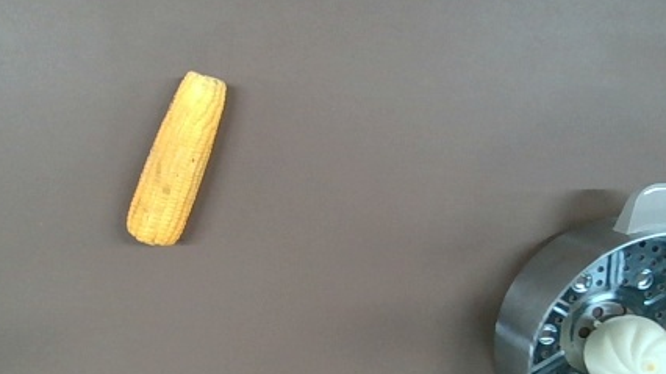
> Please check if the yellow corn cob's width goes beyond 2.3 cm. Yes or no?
yes
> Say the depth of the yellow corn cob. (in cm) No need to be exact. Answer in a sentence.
The range from the camera to the yellow corn cob is 51 cm.
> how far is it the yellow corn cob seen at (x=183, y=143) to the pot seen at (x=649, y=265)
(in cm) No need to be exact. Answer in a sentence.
The yellow corn cob seen at (x=183, y=143) and the pot seen at (x=649, y=265) are 46 cm apart.
